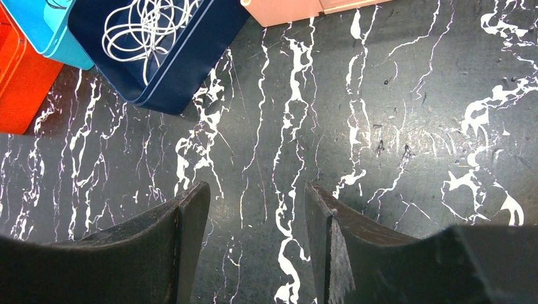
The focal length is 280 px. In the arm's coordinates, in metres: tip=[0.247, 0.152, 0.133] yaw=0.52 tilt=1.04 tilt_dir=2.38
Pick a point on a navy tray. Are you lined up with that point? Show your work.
Navy tray: at (206, 36)
Spot straight below the gripper: (317, 184)
Gap right in the picture ≈ -0.098 m
Gap up in the picture ≈ 0.151 m
Picture right, in the arm's axes = (cos(yaw), sin(yaw)) = (cos(0.52), sin(0.52)) = (0.868, 0.497)
Picture up, in the arm's axes = (-sin(yaw), cos(yaw)) = (-0.497, 0.868)
Move = gap right × picture right + gap up × picture up = -0.098 × (0.868, 0.497) + 0.151 × (-0.497, 0.868) = (-0.160, 0.082) m
Target = tip + move = (0.247, 0.152) + (-0.160, 0.082) = (0.087, 0.234) m
Length of the move = √((-0.160)² + 0.082²) = 0.180 m
Lined up (within 0.02 m)? 0.180 ≥ 0.02, so no
